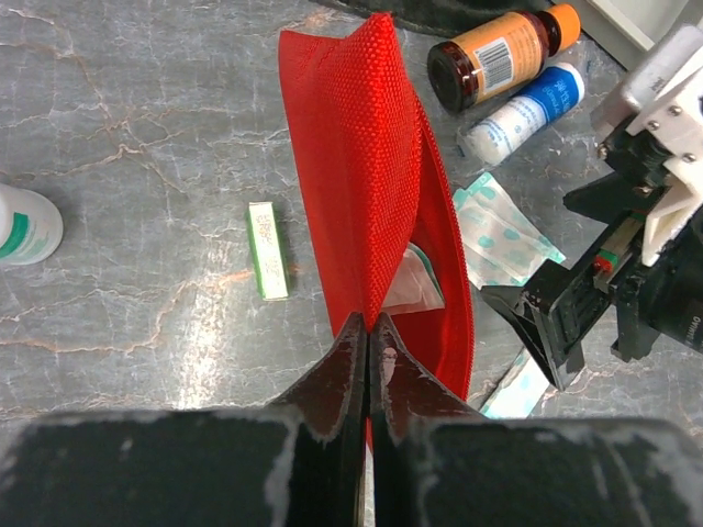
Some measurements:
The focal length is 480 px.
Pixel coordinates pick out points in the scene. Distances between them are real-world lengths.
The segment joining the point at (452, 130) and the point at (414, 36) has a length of 6.9 centimetres.
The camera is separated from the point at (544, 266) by 20.2 centimetres.
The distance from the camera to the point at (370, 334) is 12.4 centimetres.
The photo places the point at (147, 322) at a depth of 30.7 centimetres.
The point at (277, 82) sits 31.6 centimetres from the camera.
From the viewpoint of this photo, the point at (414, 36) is 32.7 centimetres away.
